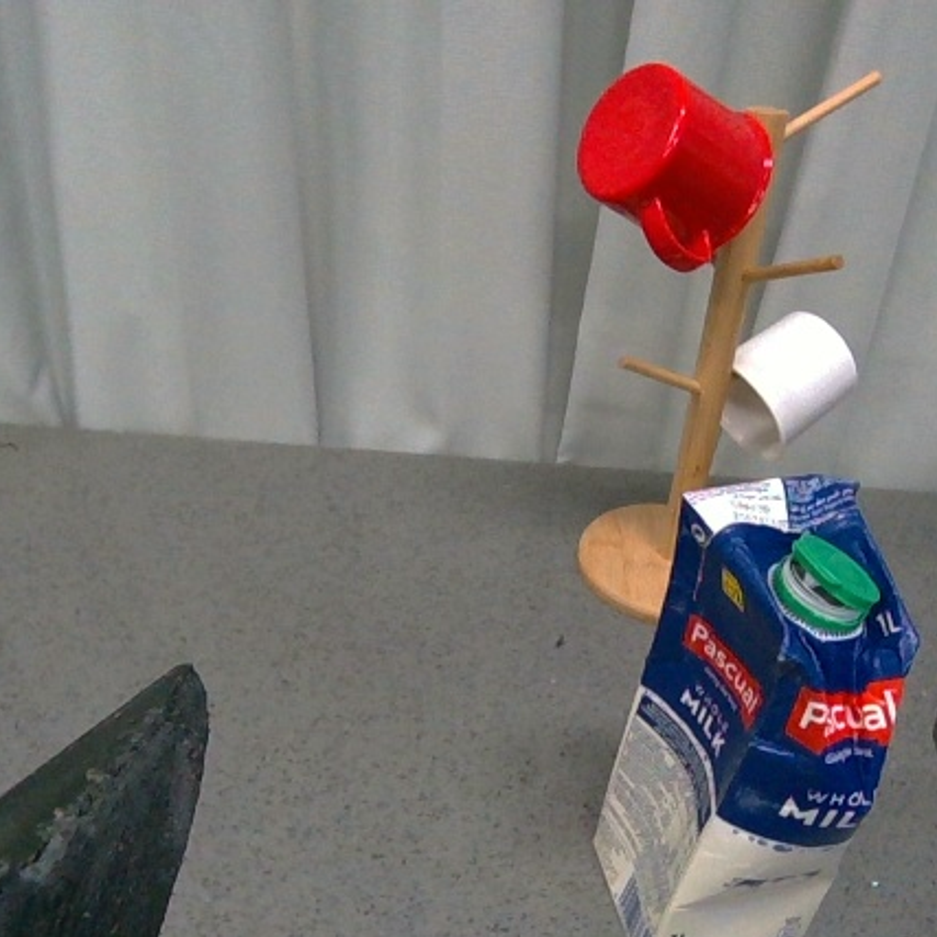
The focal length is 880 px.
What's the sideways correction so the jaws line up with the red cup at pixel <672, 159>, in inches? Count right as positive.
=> 3.0
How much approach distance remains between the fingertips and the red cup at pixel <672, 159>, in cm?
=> 34.7
